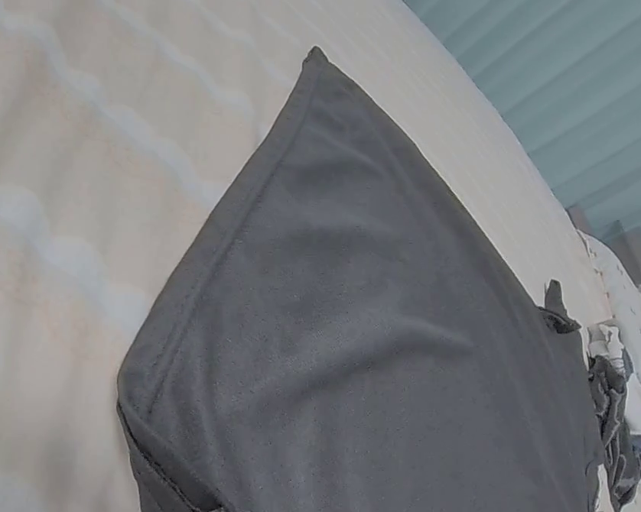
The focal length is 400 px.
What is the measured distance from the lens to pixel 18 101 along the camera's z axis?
13.1 cm

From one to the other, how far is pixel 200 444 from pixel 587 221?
2105 mm

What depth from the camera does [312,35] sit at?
15.86 inches

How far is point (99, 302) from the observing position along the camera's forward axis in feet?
0.399

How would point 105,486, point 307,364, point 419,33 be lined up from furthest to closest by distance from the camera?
point 419,33
point 307,364
point 105,486

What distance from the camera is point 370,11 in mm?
693

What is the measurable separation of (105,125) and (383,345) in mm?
180

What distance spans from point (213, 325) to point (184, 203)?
5.8 centimetres

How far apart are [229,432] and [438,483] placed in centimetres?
14.9

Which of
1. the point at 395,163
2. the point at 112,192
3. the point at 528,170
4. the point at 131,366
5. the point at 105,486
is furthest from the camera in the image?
the point at 528,170

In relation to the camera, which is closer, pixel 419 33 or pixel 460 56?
pixel 419 33

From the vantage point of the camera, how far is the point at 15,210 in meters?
0.113

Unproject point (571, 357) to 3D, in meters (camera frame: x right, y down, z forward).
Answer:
(0.366, 0.131, 0.527)

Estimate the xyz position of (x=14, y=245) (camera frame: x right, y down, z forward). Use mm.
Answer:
(-100, -7, 108)

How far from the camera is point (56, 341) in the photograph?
105 mm

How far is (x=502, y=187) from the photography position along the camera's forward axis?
0.695 meters

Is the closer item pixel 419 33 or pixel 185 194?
pixel 185 194

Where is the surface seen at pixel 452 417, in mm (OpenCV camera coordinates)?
(90, 102, 247)

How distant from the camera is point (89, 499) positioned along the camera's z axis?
0.093m

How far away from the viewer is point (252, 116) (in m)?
0.244

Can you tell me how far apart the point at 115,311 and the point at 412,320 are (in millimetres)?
183

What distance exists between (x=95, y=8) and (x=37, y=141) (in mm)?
120

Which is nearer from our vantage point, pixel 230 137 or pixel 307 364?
pixel 307 364
